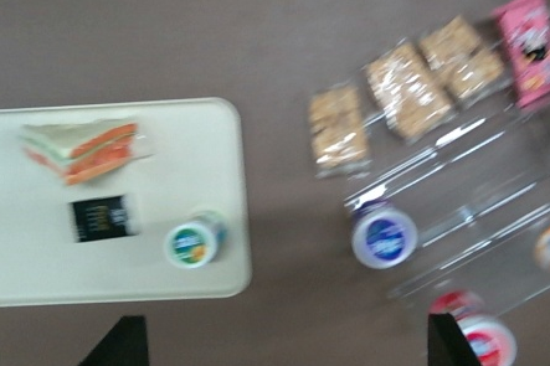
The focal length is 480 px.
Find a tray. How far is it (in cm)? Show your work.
Pixel: (6, 253)
Opposite edges: (95, 104), (106, 302)
Span in pixels = sqrt((106 - 95)**2 + (302 - 104)**2) = 198 px
True span ~ 27.0 cm
Depth = focal length * true span / span in pixels = 480 * 27.0 / 198 = 65.5 cm
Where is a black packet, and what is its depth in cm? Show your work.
Pixel: (102, 217)
Opposite edges: (75, 222), (126, 215)
Span in pixels = sqrt((126 - 75)**2 + (222 - 215)**2) = 51 px
True span ~ 6.8 cm
Depth = focal length * true span / span in pixels = 480 * 6.8 / 51 = 64.0 cm
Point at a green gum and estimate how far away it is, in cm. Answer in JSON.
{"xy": [194, 241], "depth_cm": 55.0}
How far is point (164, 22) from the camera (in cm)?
61.5
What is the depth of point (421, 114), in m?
0.576
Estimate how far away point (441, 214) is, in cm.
63.3
